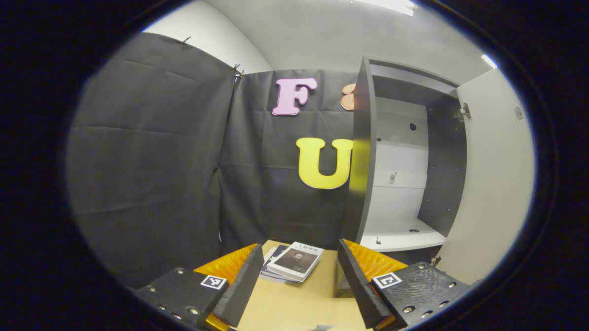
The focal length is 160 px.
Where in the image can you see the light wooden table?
[289, 309]

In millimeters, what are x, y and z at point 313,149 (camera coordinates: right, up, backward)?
(112, 110, -922)

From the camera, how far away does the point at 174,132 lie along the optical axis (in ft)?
2.17

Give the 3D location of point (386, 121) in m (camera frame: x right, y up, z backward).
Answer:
(0.430, 0.238, -0.624)

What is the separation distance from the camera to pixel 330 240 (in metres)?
0.88

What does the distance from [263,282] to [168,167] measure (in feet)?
2.65

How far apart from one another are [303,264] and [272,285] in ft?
0.65

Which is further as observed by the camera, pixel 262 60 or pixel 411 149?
pixel 262 60

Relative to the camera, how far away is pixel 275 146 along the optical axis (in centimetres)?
97.5

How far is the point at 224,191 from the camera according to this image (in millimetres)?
958

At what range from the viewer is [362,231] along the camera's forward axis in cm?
36.0

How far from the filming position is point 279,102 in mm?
997

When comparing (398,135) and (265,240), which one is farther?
(265,240)

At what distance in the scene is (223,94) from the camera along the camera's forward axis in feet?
3.12

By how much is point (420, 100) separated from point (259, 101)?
3.243 feet

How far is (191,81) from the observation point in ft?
2.25

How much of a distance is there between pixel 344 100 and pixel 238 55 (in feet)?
5.01

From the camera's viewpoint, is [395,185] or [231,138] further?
[231,138]

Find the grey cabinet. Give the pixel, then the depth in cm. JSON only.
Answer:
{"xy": [404, 186], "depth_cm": 59.3}
